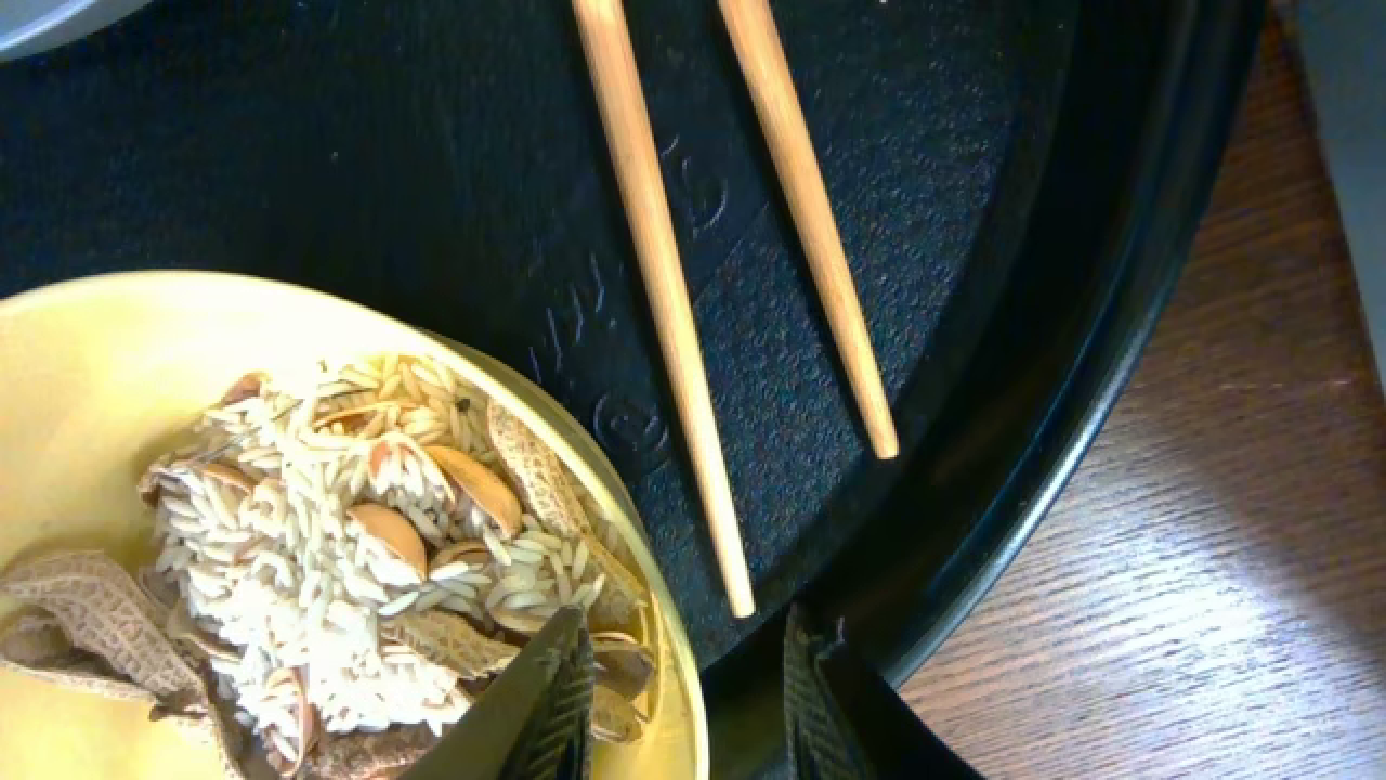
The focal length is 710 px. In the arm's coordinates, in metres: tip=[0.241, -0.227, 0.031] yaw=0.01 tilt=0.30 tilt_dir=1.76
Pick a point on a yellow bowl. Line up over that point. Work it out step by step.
Yellow bowl: at (126, 345)
Where the gripper would land: (700, 536)
Gap right in the picture ≈ -0.085 m
Gap up in the picture ≈ 0.038 m
Picture right, in the arm's axes = (cos(yaw), sin(yaw)) = (cos(0.01), sin(0.01)) = (1.000, 0.010)
Picture up, in the arm's axes = (-sin(yaw), cos(yaw)) = (-0.010, 1.000)
Move = gap right × picture right + gap up × picture up = -0.085 × (1.000, 0.010) + 0.038 × (-0.010, 1.000) = (-0.085, 0.037) m
Target = tip + move = (0.241, -0.227) + (-0.085, 0.037) = (0.156, -0.190) m
Length of the move = √((-0.085)² + 0.037²) = 0.093 m
Lined up before moving (within 0.02 m)? 0.093 ≥ 0.02, so no
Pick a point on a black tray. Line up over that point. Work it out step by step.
Black tray: at (343, 148)
Where the gripper would land: (700, 536)
Gap right in the picture ≈ -0.063 m
Gap up in the picture ≈ 0.071 m
Picture right, in the arm's axes = (cos(yaw), sin(yaw)) = (cos(0.01), sin(0.01)) = (1.000, 0.010)
Picture up, in the arm's axes = (-sin(yaw), cos(yaw)) = (-0.010, 1.000)
Move = gap right × picture right + gap up × picture up = -0.063 × (1.000, 0.010) + 0.071 × (-0.010, 1.000) = (-0.064, 0.070) m
Target = tip + move = (0.241, -0.227) + (-0.064, 0.070) = (0.177, -0.157) m
Length of the move = √((-0.064)² + 0.070²) = 0.095 m
Lined up before moving (within 0.02 m)? 0.095 ≥ 0.02, so no
